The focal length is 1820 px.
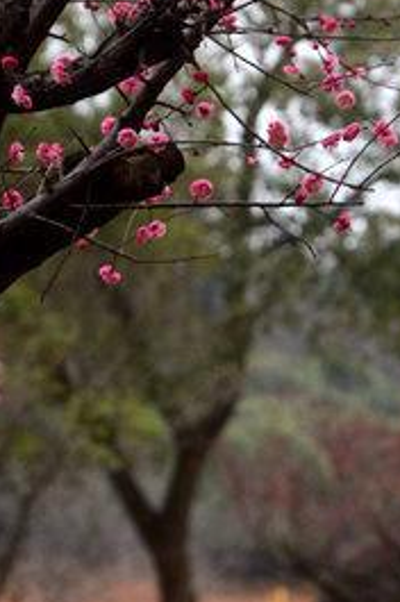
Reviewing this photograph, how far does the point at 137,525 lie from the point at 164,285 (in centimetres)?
315

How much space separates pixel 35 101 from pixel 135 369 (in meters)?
15.2

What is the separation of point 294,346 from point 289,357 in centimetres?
119

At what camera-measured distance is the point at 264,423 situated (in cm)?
2366

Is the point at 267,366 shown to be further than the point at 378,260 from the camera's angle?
Yes

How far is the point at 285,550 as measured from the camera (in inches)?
784

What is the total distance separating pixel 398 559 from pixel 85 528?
8.03 m

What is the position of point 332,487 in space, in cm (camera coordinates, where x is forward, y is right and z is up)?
(1993, 144, -202)

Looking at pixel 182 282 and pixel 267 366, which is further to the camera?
pixel 267 366

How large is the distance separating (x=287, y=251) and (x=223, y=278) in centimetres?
76

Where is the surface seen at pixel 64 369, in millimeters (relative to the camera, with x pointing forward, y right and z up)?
(19108, -1417, -715)

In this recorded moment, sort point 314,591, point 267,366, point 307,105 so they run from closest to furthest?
1. point 307,105
2. point 314,591
3. point 267,366

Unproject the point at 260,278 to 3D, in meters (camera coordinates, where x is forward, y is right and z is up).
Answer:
(19.64, 0.65, 0.24)

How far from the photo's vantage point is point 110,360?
19158 millimetres

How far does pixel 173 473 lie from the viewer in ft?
68.4

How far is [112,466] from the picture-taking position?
19.0 meters

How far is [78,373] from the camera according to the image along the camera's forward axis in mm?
19085

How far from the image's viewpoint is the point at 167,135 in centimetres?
436

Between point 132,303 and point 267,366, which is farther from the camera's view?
point 267,366

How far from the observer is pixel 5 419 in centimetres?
1928

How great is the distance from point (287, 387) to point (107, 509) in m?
3.40

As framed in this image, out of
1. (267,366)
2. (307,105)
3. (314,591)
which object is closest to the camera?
(307,105)

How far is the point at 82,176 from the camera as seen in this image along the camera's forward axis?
4.22 m
